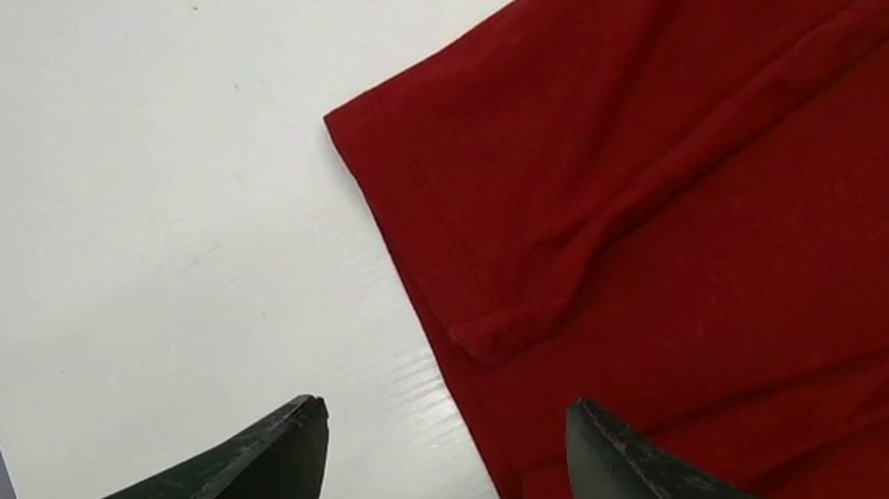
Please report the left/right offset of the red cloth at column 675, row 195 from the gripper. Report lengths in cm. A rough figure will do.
Right by 8 cm.

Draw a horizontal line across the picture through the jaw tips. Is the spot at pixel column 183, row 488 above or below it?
Below.

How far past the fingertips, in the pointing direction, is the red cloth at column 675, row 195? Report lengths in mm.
About 106 mm.

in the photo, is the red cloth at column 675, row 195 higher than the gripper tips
Yes.

